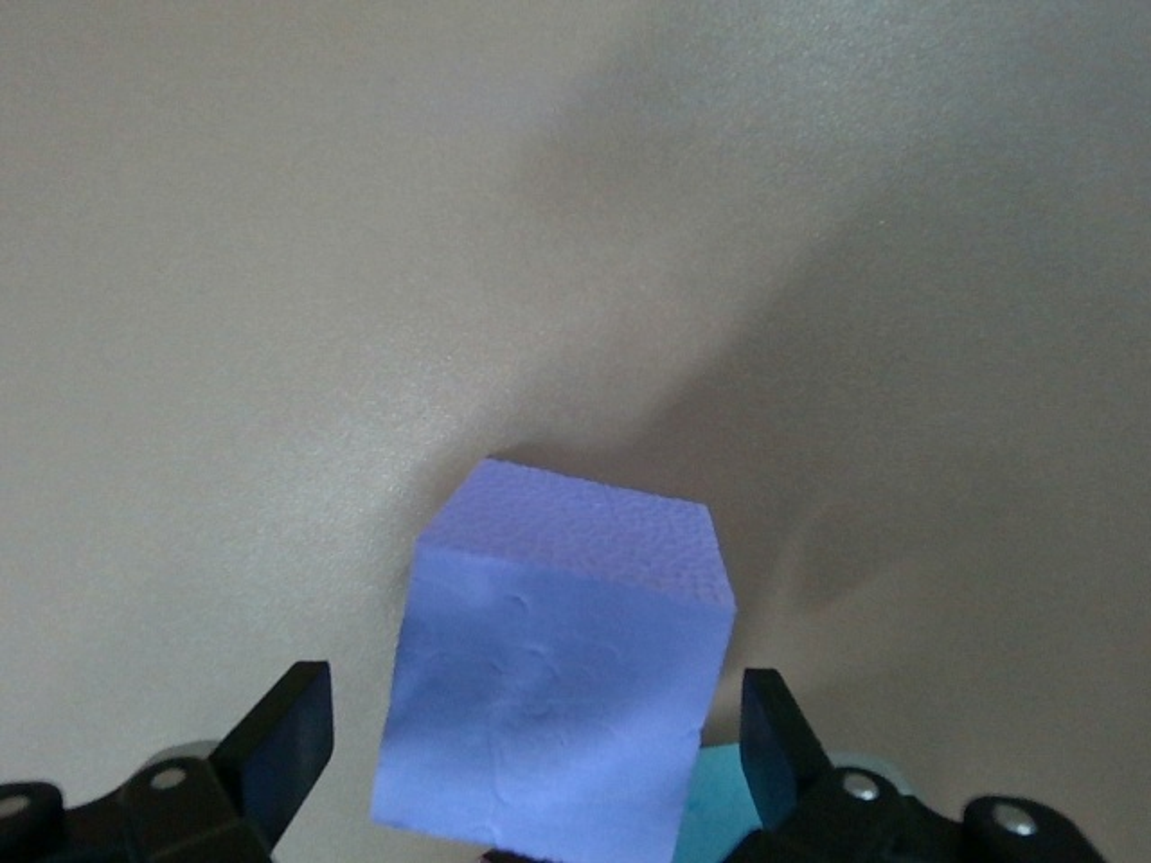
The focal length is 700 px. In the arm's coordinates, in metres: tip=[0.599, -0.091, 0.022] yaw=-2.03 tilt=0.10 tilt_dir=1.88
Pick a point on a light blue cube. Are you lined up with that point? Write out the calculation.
Light blue cube: at (720, 799)
Going straight down, the gripper lands at: (537, 702)
Error right in the picture ≈ 0.044 m
Error up in the picture ≈ -0.028 m
Picture right, in the arm's axes = (cos(yaw), sin(yaw)) = (cos(-2.03), sin(-2.03)) = (-0.443, -0.896)
Picture up, in the arm's axes = (-sin(yaw), cos(yaw)) = (0.896, -0.443)
Move = error right × picture right + error up × picture up = 0.044 × (-0.443, -0.896) + (-0.028) × (0.896, -0.443) = (-0.045, -0.027) m
Target = tip + move = (0.599, -0.091) + (-0.045, -0.027) = (0.554, -0.118) m
Distance to move = √((-0.045)² + (-0.027)²) = 0.052 m
Lined up (within 0.02 m)? 0.052 ≥ 0.02, so no
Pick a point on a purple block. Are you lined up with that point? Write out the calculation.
Purple block: at (556, 666)
Going straight down, the gripper lands at: (537, 702)
Error right in the picture ≈ 0.009 m
Error up in the picture ≈ 0.027 m
Picture right, in the arm's axes = (cos(yaw), sin(yaw)) = (cos(-2.03), sin(-2.03)) = (-0.443, -0.896)
Picture up, in the arm's axes = (-sin(yaw), cos(yaw)) = (0.896, -0.443)
Move = error right × picture right + error up × picture up = 0.009 × (-0.443, -0.896) + 0.027 × (0.896, -0.443) = (0.020, -0.020) m
Target = tip + move = (0.599, -0.091) + (0.020, -0.020) = (0.619, -0.111) m
Distance to move = √(0.020² + (-0.020)²) = 0.028 m
Lined up (within 0.02 m)? 0.028 ≥ 0.02, so no
